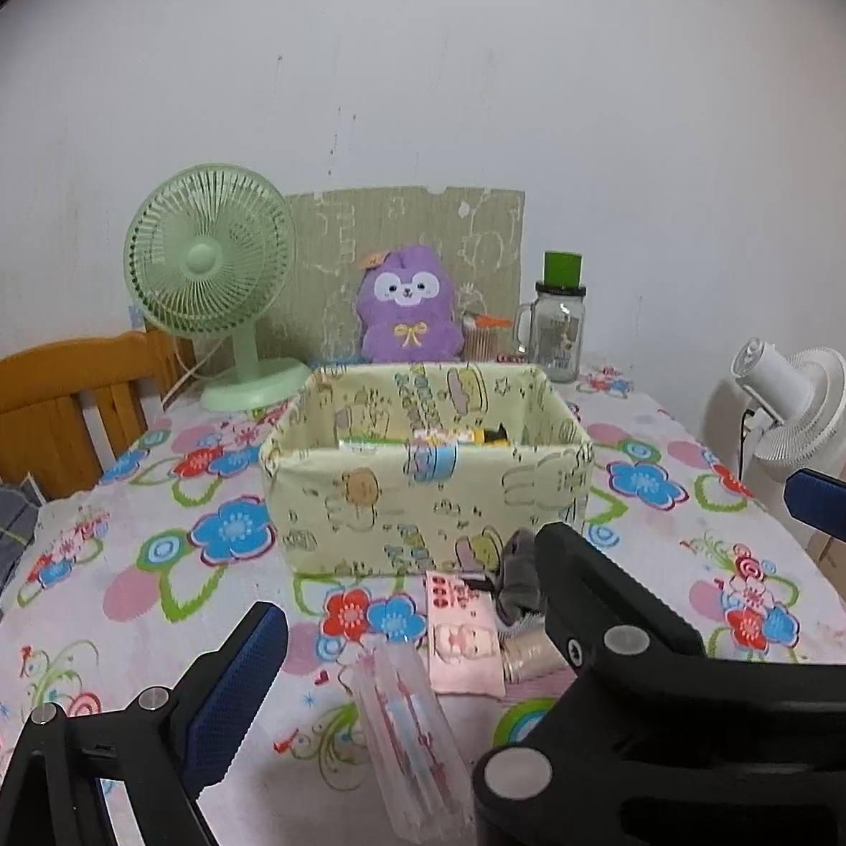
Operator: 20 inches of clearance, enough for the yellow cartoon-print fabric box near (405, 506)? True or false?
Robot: True.
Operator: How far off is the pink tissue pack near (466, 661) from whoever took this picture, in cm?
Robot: 21.8 centimeters.
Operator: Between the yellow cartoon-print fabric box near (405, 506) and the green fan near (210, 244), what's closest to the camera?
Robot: The yellow cartoon-print fabric box.
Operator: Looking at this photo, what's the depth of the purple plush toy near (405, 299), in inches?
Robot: 22.0 inches.
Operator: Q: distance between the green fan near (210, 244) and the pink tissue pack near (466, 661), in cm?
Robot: 46.9 centimeters.
